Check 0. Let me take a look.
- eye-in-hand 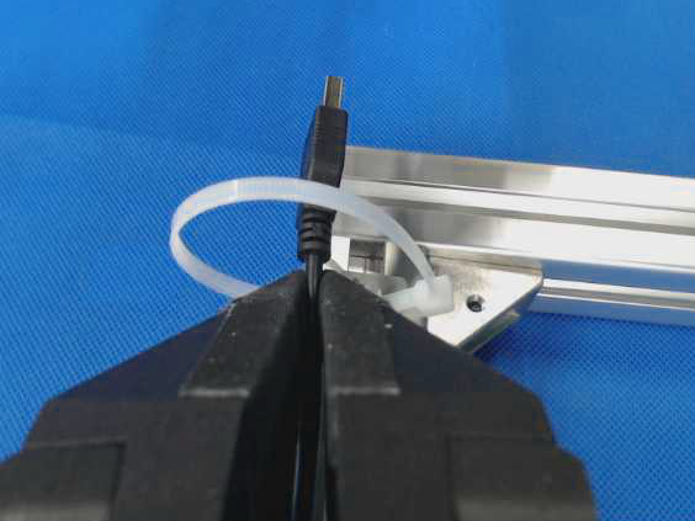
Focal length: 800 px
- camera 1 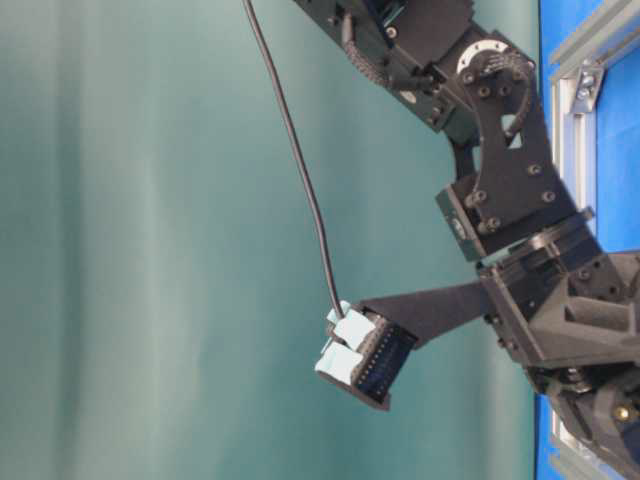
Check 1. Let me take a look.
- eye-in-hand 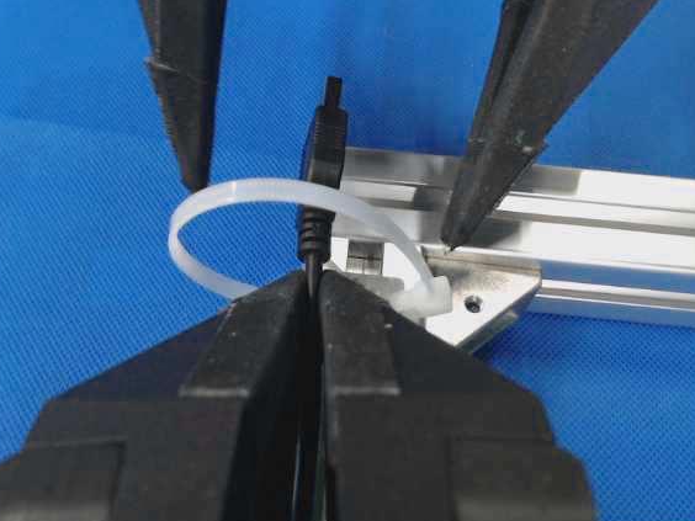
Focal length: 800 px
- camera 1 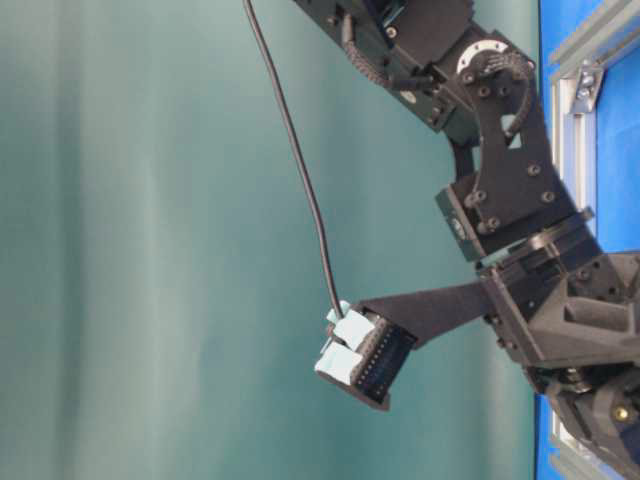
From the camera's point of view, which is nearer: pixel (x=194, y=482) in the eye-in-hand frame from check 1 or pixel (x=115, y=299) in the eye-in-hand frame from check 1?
pixel (x=194, y=482) in the eye-in-hand frame from check 1
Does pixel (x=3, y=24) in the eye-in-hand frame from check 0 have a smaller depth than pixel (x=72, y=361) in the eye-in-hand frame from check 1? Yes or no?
no
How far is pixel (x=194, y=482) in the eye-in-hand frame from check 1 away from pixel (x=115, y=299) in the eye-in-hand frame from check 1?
0.155 m
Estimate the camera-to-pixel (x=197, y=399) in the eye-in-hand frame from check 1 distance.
0.084 m
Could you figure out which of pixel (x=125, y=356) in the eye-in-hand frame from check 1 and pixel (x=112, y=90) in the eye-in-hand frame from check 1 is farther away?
pixel (x=112, y=90) in the eye-in-hand frame from check 1
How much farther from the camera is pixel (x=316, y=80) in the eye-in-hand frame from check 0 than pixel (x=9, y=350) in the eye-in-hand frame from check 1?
0.051 m
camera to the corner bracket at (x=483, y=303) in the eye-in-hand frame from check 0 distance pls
0.193 m
